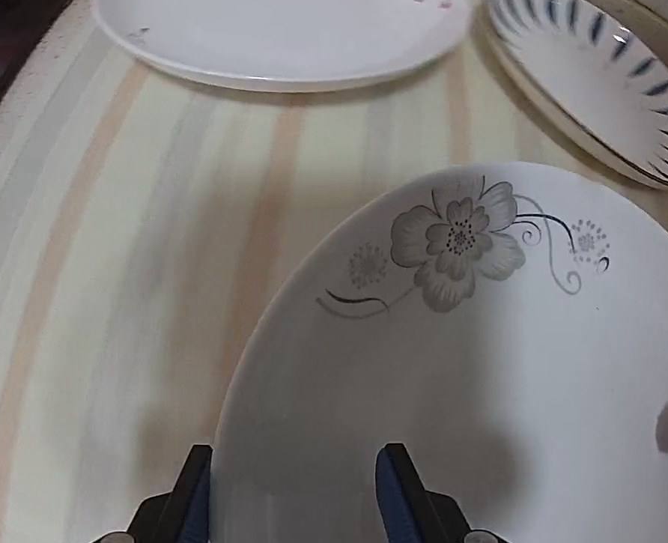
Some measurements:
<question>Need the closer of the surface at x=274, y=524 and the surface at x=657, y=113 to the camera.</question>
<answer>The surface at x=274, y=524</answer>
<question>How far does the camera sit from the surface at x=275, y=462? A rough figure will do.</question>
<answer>10 centimetres</answer>
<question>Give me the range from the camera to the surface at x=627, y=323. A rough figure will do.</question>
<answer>15 centimetres</answer>
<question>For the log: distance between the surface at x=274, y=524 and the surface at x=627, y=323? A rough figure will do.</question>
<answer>14 centimetres</answer>
